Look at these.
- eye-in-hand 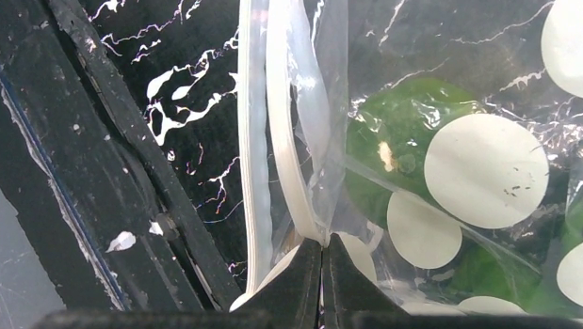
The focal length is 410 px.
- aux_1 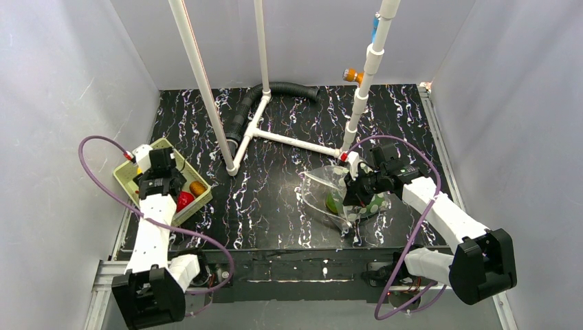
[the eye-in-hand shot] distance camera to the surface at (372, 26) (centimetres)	22.1
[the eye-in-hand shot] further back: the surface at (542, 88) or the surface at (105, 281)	surface at (105, 281)
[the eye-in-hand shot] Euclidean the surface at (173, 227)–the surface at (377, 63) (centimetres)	17.7
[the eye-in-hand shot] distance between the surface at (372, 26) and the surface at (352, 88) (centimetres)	3.4
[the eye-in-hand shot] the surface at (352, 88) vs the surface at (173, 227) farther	surface at (173, 227)
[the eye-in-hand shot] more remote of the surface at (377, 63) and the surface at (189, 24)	surface at (189, 24)
